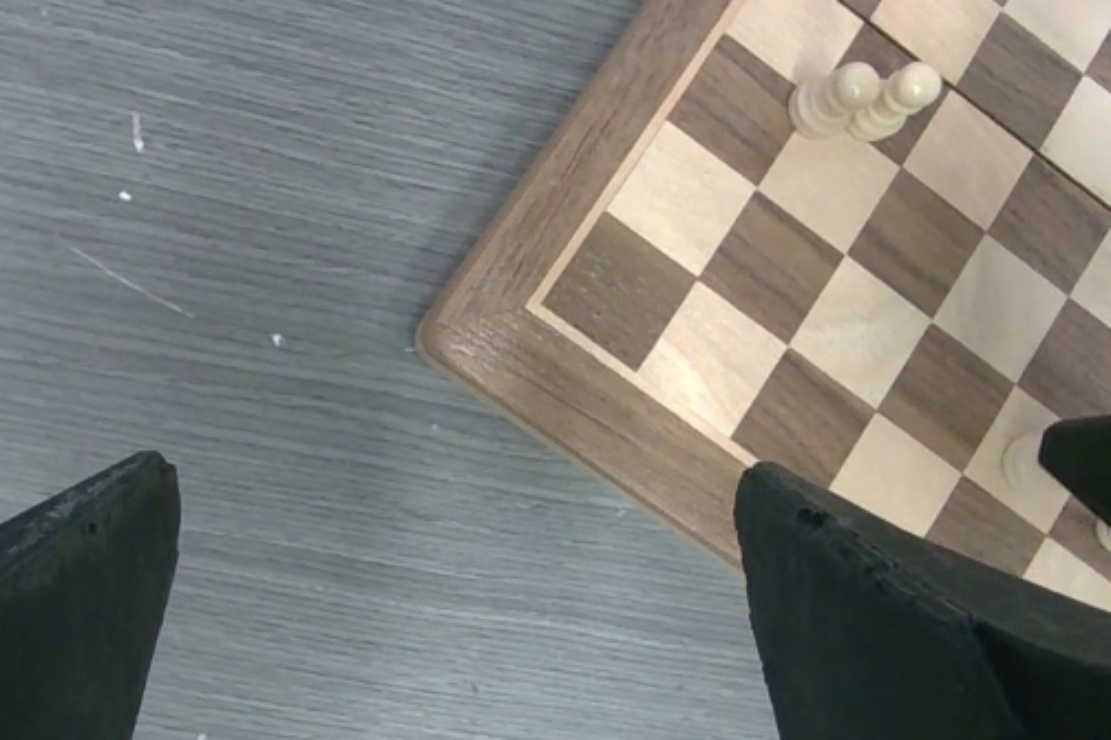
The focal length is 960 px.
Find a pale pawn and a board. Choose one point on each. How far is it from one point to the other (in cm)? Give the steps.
Pale pawn: at (824, 100), depth ≈ 24.5 cm
Board: at (747, 292), depth ≈ 25.3 cm
Gap in the image plane ≈ 5.2 cm
Depth gap = 25.3 - 24.5 = 0.8 cm
Distance = sqrt(gap in the image plane^2 + depth gap^2) = sqrt(5.2^2 + 0.8^2) = 5.3 cm
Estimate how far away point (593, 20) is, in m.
0.28
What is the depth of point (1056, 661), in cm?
6.8
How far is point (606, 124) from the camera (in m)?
0.25
